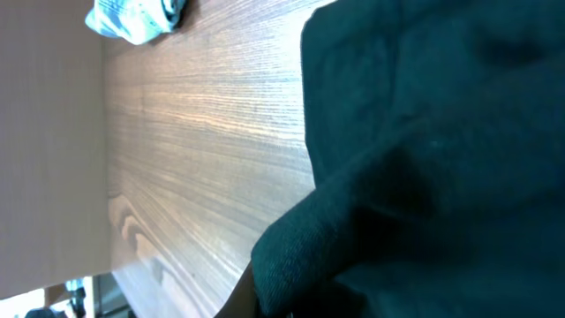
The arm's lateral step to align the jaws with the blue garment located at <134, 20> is 19.4 centimeters to the left.
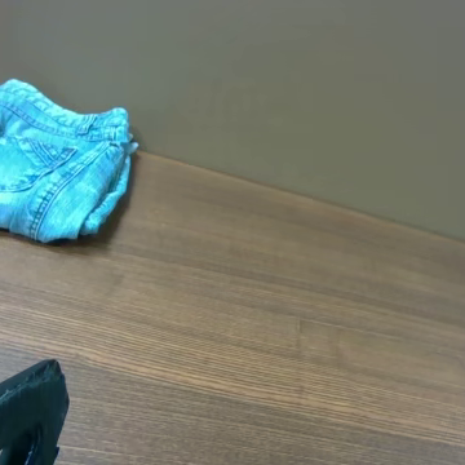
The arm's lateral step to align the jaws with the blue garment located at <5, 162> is 26.9 centimeters to the left.
